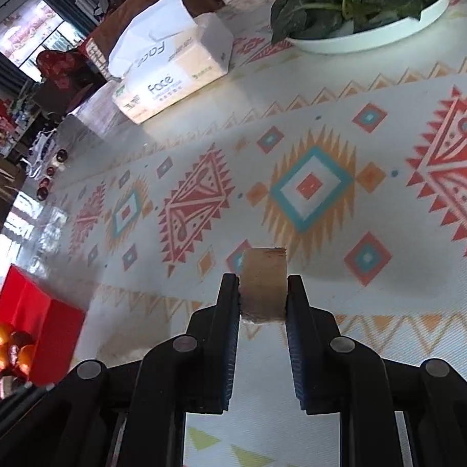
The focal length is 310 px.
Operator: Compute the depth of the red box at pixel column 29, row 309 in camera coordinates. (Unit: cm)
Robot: Close to 30.9 cm.
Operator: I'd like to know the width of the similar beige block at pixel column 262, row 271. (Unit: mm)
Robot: Somewhere near 17 mm.
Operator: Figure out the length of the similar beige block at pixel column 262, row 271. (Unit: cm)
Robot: Best guess, 2.9 cm.
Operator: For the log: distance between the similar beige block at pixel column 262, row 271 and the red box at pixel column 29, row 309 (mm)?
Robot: 372 mm or so.
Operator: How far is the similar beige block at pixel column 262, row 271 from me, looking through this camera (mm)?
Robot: Approximately 113 mm.
